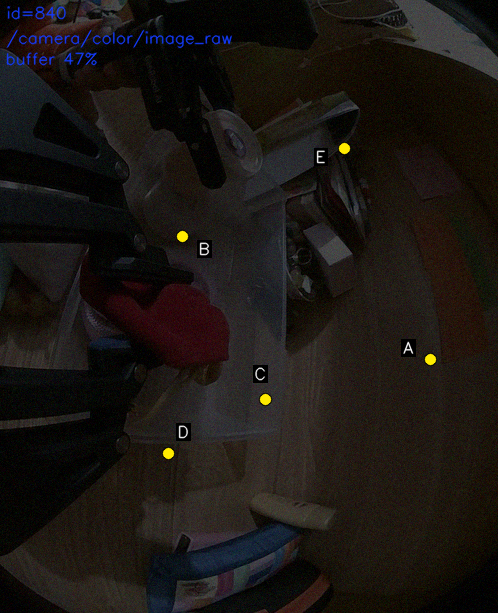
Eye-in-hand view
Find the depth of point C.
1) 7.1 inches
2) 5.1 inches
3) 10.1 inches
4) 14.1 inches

1) 7.1 inches

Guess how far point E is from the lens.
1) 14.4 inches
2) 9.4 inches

1) 14.4 inches

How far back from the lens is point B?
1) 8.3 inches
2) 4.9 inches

1) 8.3 inches

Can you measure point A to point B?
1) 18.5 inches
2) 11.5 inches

2) 11.5 inches

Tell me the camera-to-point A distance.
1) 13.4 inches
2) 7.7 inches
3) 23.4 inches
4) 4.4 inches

2) 7.7 inches

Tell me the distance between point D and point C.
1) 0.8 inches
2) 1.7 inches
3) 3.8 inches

3) 3.8 inches

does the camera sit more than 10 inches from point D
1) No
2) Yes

1) No

